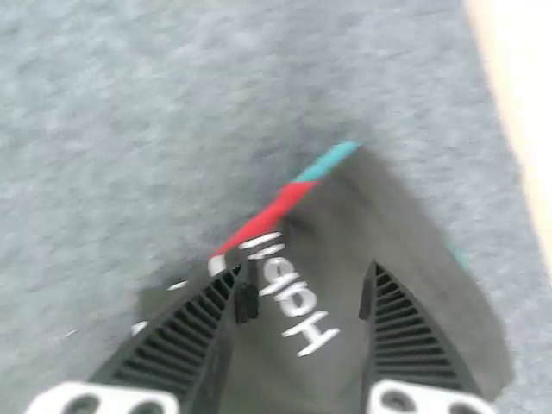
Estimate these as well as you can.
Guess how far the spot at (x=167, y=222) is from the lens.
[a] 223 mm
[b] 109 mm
a
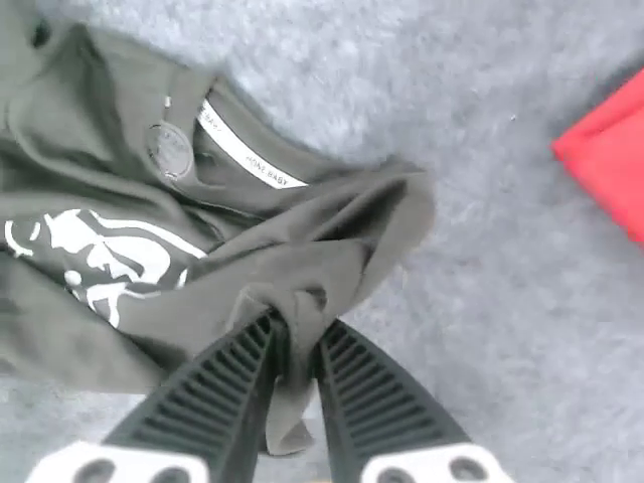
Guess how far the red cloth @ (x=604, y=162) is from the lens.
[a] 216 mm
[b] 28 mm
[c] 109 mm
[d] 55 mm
a
